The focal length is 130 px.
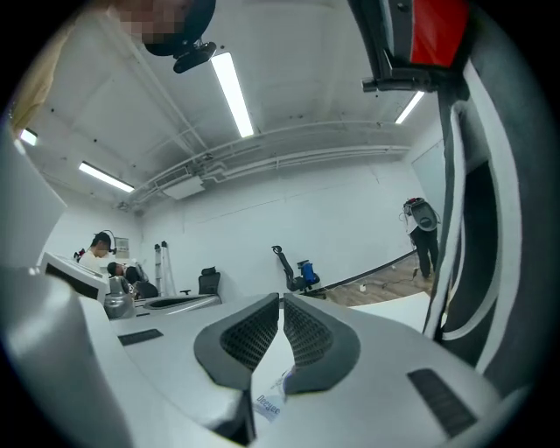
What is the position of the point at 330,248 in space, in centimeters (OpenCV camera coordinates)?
(98.8, 40.6, 256.5)

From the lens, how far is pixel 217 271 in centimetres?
251.9

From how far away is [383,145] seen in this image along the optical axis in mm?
2377

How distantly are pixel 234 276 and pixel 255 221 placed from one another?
3.959ft

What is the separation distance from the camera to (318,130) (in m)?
2.442

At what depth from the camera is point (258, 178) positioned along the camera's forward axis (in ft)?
9.488

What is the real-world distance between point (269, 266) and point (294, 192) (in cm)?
164.8

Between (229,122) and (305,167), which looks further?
(305,167)

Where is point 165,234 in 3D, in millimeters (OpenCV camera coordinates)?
(-2929, 152, 2715)

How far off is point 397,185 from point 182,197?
5.414 meters

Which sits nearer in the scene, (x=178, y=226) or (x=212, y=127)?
(x=212, y=127)

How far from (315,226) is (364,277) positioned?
4.895ft

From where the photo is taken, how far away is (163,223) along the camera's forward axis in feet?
9.114

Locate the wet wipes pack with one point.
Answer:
(269,398)

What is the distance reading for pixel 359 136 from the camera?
277.2cm

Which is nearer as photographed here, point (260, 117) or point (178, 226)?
point (260, 117)

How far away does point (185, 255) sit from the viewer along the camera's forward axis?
259.5cm

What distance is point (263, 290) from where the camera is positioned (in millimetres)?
2435
